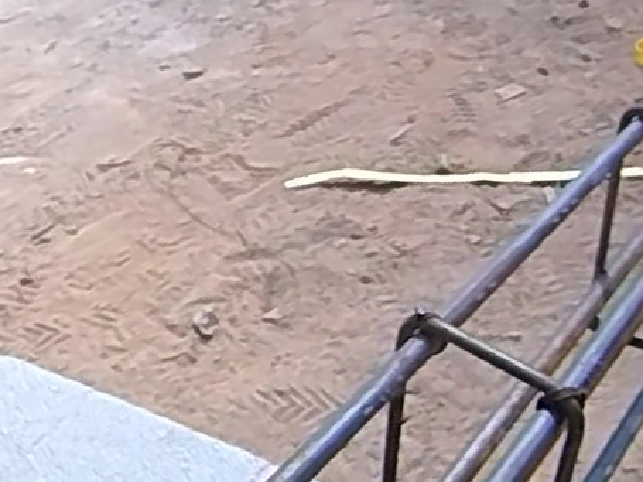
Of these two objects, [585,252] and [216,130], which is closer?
[585,252]

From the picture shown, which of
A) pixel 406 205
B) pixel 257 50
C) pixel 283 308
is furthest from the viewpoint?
pixel 257 50

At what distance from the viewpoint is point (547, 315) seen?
0.839 meters

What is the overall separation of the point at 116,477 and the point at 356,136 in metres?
0.700

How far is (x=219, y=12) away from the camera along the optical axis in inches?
55.73

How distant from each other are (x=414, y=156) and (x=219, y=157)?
0.216m

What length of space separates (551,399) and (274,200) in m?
0.727

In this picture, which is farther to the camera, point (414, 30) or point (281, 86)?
point (414, 30)

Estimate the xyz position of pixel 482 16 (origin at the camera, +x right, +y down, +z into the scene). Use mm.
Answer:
(228, -316, 1357)

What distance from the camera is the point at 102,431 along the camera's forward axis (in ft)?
1.593

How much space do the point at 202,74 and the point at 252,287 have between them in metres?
0.450

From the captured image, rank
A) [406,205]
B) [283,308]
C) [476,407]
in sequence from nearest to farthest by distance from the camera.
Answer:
[476,407] < [283,308] < [406,205]

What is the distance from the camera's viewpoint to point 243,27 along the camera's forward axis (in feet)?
4.444

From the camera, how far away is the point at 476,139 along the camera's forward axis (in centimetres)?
108.5

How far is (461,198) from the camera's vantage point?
38.87 inches

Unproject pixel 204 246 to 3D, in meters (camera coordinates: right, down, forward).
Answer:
(-0.113, 0.006, 0.956)

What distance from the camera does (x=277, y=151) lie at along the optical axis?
1098 millimetres

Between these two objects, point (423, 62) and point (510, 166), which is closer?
point (510, 166)

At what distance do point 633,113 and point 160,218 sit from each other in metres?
0.625

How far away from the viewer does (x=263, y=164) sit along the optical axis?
1.079m

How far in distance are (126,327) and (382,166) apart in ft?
1.110

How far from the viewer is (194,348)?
0.842 metres

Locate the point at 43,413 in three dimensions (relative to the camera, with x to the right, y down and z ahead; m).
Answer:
(-0.138, 0.086, 0.491)
